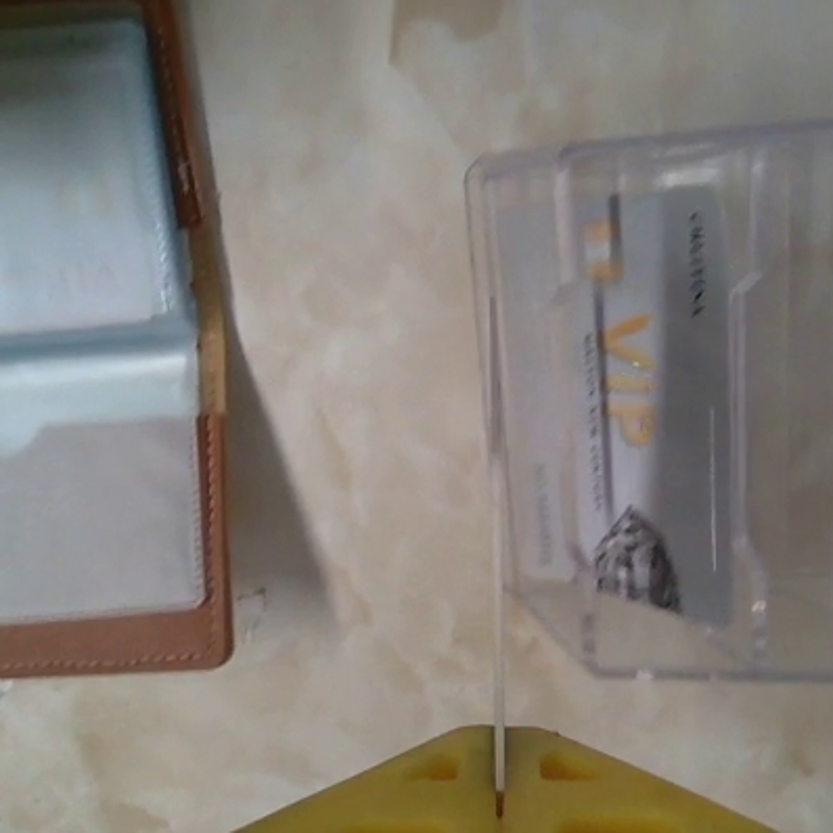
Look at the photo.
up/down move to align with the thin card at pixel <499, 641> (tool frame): 6.4cm down.
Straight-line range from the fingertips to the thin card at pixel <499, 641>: 12.4cm.
